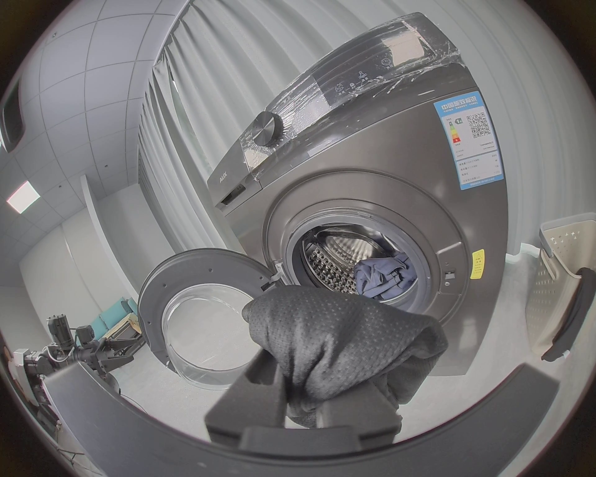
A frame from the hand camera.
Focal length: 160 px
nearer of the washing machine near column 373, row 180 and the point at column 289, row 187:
washing machine near column 373, row 180
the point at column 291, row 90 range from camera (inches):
7.6
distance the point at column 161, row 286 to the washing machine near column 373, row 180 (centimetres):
49.8
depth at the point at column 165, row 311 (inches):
12.5
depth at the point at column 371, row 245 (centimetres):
56.1
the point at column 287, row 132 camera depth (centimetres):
22.2
